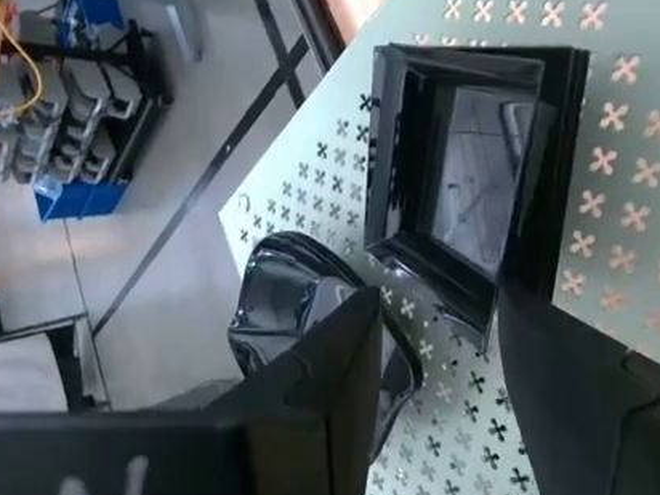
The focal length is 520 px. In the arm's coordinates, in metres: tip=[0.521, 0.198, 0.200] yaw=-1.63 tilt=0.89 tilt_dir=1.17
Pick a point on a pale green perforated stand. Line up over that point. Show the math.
Pale green perforated stand: at (649, 250)
Where the gripper would land: (569, 283)
Error right in the image ≈ 0.020 m
Error up in the image ≈ 0.011 m
Image right, in the arm's axes = (cos(yaw), sin(yaw)) = (cos(-1.63), sin(-1.63)) = (-0.059, -0.998)
Image up, in the arm's axes = (-sin(yaw), cos(yaw)) = (0.998, -0.059)
Move = error right × image right + error up × image up = 0.020 × (-0.059, -0.998) + 0.011 × (0.998, -0.059) = (0.010, -0.021) m
Goal = tip + move = (0.521, 0.198) + (0.010, -0.021) = (0.531, 0.177) m
Length of the move = √(0.010² + (-0.021)²) = 0.023 m
Already lined up (within 0.02 m)? 0.023 ≥ 0.02, so no
